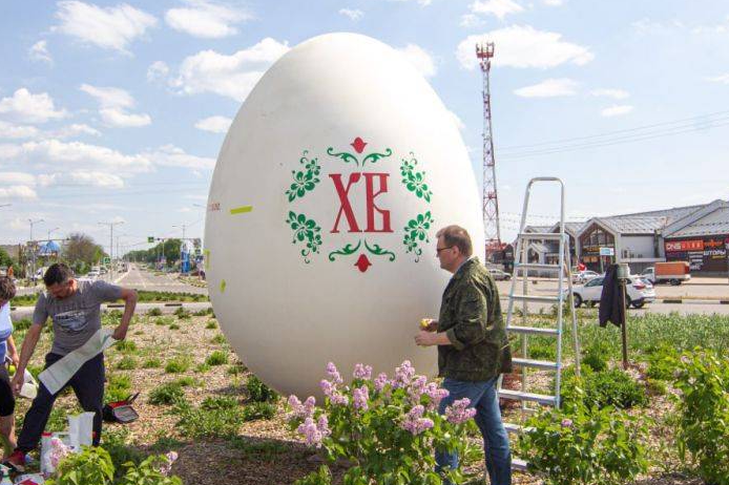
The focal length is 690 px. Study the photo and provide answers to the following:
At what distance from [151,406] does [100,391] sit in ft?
8.39

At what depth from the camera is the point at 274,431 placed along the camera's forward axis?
7001 mm

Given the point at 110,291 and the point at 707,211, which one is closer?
the point at 110,291

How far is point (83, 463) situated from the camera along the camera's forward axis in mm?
3321

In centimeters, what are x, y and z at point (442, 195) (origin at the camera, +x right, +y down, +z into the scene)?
(65, -39, 575)

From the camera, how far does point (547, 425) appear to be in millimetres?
4623

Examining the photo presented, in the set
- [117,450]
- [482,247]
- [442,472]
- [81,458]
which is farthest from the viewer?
[482,247]

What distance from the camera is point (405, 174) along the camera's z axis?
553cm

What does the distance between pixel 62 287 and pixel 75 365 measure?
2.17ft

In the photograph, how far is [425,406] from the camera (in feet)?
13.4

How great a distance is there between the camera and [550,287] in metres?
51.6

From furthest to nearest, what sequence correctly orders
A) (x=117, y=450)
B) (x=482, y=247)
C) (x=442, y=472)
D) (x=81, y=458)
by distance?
1. (x=482, y=247)
2. (x=117, y=450)
3. (x=442, y=472)
4. (x=81, y=458)

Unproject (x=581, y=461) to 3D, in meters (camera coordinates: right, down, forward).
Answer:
(1.36, 1.37, 4.44)

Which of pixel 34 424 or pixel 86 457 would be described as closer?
pixel 86 457

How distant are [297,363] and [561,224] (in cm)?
277

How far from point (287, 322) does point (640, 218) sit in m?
72.8

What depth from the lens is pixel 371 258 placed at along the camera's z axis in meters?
5.29

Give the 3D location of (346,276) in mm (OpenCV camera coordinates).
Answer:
(-145, 259, 5256)

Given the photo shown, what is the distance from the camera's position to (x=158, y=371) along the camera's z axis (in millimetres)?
10907

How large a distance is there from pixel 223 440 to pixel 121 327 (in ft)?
5.51

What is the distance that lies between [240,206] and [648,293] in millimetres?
26811

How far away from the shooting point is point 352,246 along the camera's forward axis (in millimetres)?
5262
